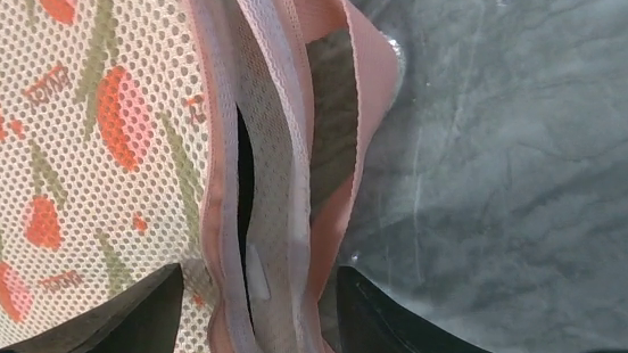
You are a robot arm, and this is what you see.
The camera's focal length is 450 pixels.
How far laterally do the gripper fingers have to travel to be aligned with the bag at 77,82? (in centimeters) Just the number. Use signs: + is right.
-5.5
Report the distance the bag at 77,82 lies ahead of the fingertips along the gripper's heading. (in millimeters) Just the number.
38
